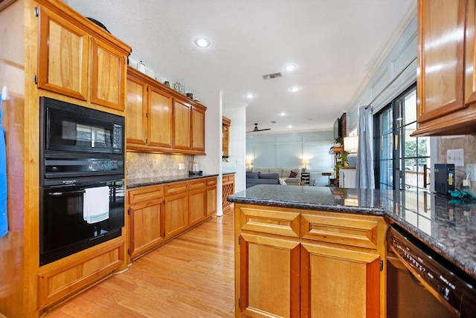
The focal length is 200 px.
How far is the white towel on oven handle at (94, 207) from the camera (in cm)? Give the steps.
Edges: (96, 187), (96, 223)
True span ≈ 31.4 cm
Span in the image = 223 - 187 = 36 px
Depth = focal length * true span / span in the image = 200 * 31.4 / 36 = 174.4 cm
